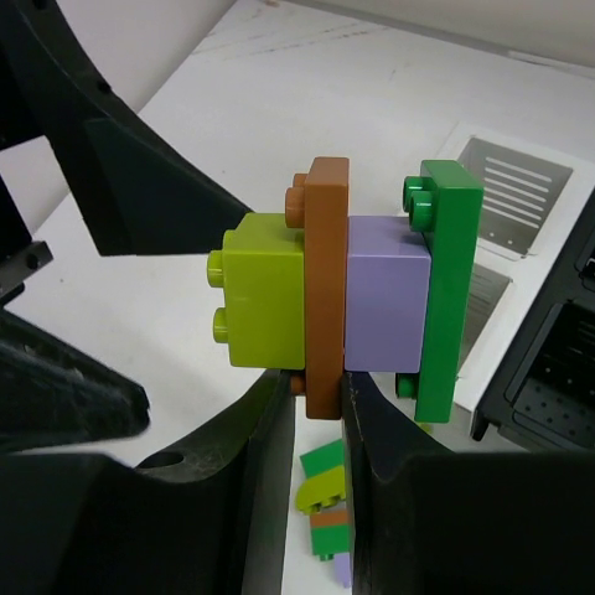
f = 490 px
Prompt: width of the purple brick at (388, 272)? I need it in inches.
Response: It's about 0.7in across.

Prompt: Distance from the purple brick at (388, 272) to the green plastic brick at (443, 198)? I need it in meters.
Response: Roughly 0.020m in a straight line.

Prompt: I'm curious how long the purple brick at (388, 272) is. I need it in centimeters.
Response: Roughly 4.0cm.

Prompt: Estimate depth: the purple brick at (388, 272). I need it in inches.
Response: About 4.4in.

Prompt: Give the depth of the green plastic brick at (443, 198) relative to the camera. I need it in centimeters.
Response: Around 10.6cm.

